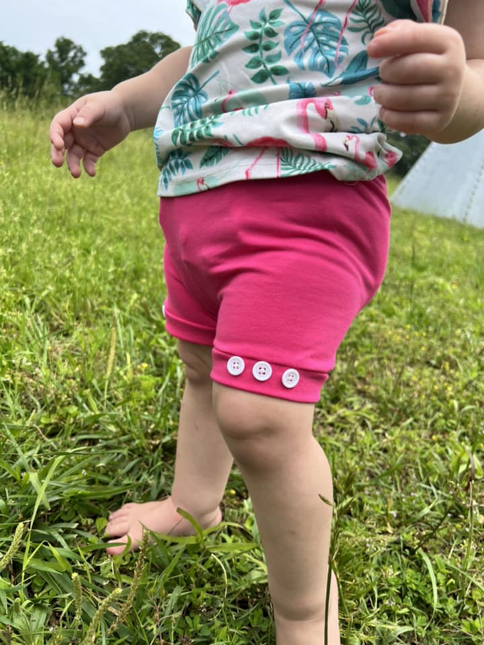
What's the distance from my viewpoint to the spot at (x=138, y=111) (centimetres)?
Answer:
Approx. 94.9 centimetres
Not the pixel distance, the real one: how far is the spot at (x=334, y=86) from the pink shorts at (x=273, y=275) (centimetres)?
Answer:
Approx. 17.9 centimetres
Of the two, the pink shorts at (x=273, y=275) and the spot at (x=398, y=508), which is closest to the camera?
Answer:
The pink shorts at (x=273, y=275)
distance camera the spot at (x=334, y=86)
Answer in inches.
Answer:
Approx. 29.9 inches
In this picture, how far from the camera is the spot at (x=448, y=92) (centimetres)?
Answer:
Approx. 65.2 centimetres
